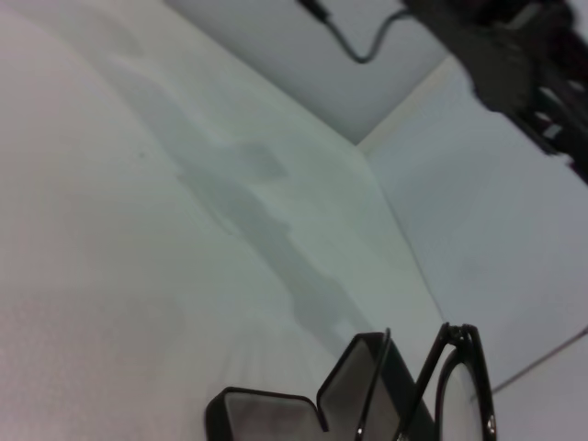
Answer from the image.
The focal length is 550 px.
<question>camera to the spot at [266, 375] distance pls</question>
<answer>roughly 27.8 cm</answer>
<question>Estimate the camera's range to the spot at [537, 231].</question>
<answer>roughly 48.3 cm</answer>
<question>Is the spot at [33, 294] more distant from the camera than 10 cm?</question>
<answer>yes</answer>
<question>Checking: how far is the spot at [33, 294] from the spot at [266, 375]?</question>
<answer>roughly 11.8 cm</answer>
